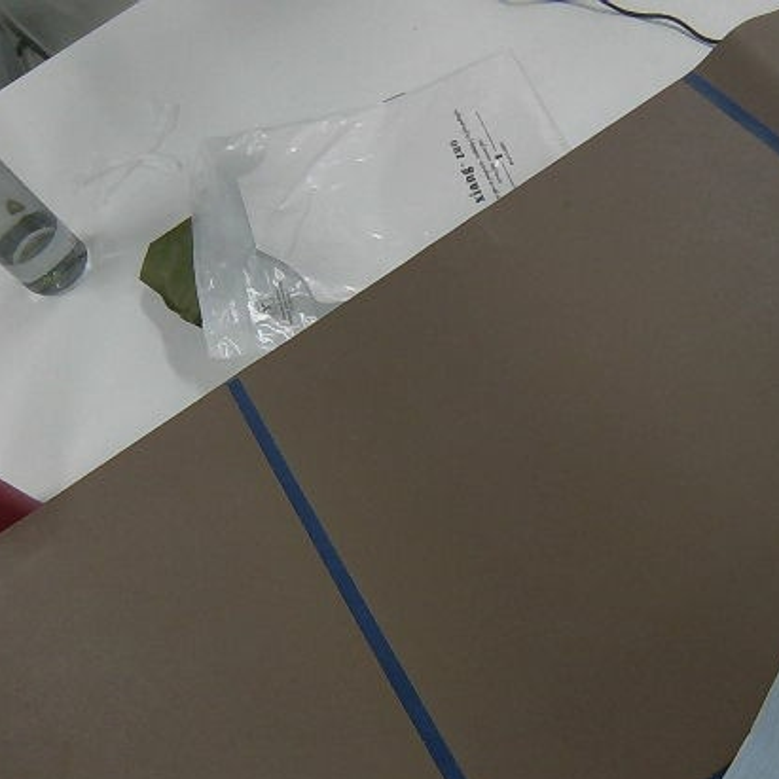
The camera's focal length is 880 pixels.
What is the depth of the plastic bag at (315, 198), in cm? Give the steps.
Real size ≈ 36.2 cm
Edge pixels: (195, 271), (522, 73)
Size in pixels = √((522 − 195)² + (271 − 73)²) = 382 px
Depth = focal length × real size ÷ size in pixels = 880 × 36.2 ÷ 382 = 83.4 cm
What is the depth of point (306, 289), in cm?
72.9
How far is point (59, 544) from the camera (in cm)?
59.1
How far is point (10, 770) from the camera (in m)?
0.525
